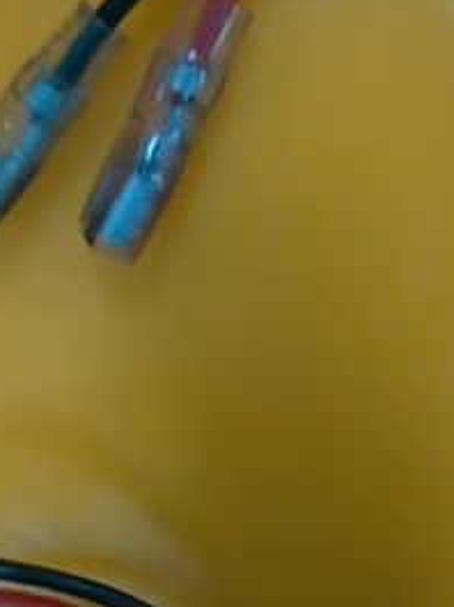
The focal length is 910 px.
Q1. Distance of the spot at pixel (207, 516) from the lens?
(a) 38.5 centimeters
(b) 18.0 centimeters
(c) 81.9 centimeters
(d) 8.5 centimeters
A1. (d) 8.5 centimeters

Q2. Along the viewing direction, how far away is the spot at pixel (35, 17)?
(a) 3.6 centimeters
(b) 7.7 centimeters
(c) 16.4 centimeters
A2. (b) 7.7 centimeters

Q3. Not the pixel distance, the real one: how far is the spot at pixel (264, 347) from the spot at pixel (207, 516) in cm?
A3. 1.8 centimeters

